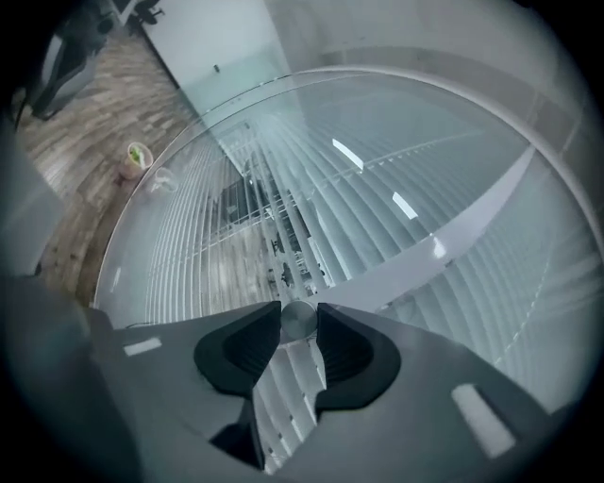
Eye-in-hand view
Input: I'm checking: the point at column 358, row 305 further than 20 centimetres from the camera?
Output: no
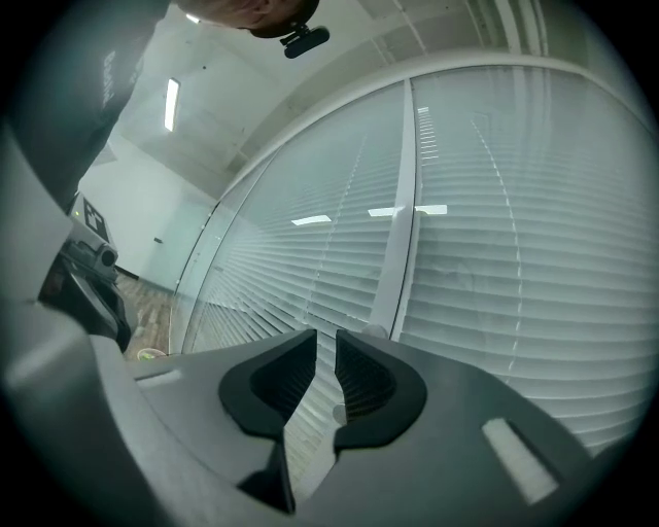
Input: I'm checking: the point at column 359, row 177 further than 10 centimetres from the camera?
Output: yes
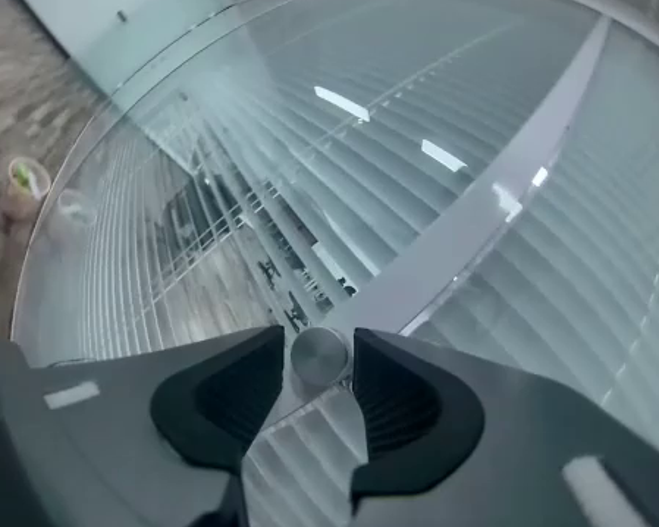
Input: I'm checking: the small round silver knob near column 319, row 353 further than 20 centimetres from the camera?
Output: no
